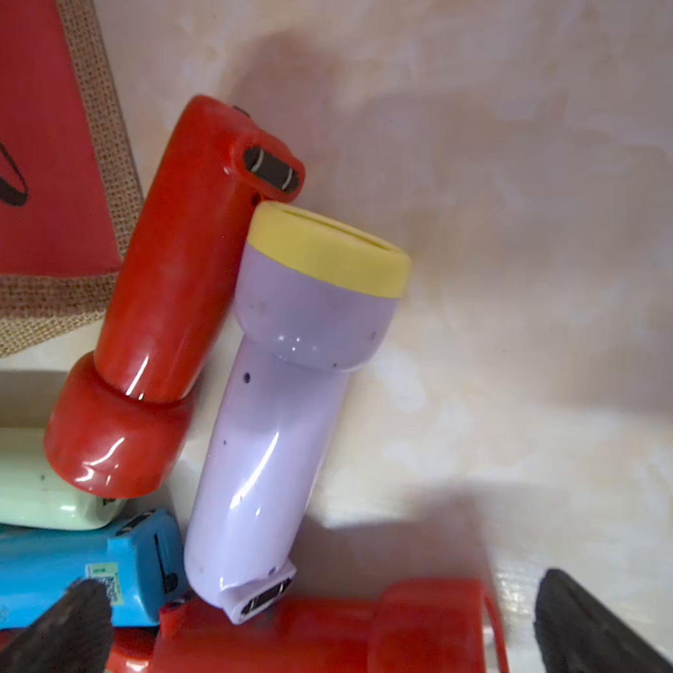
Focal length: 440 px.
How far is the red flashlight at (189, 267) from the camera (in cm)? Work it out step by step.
True size: about 12.1 cm
Opposite edges: (91, 492), (253, 122)
Size in the image = sqrt((253 - 91)^2 + (492 - 122)^2) = 404 px
Depth = focal length * true size / size in the image = 440 * 12.1 / 404 = 13.2 cm
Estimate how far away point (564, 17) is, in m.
0.12
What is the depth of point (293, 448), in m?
0.13
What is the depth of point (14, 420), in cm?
21.5
